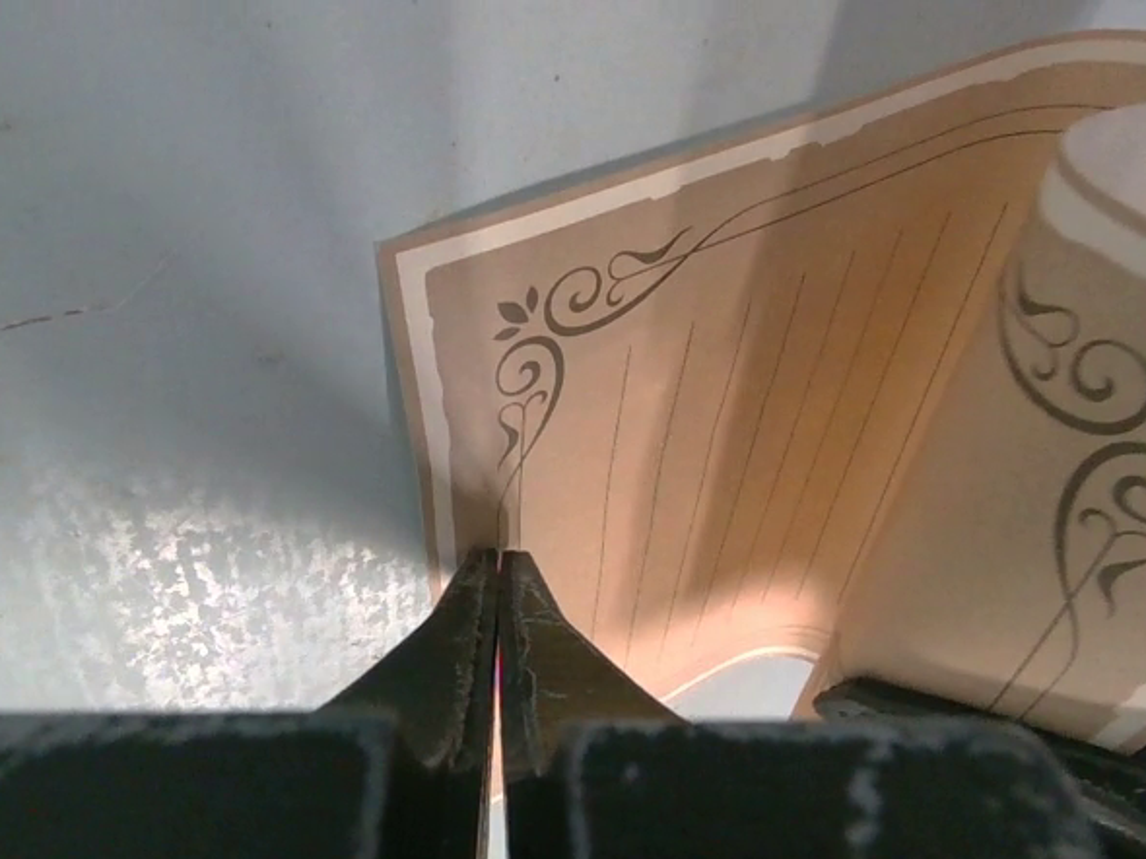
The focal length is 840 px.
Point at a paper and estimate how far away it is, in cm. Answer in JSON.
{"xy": [723, 409], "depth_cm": 15.9}
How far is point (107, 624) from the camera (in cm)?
11.6
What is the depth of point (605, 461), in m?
0.151
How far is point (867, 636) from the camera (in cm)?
14.0
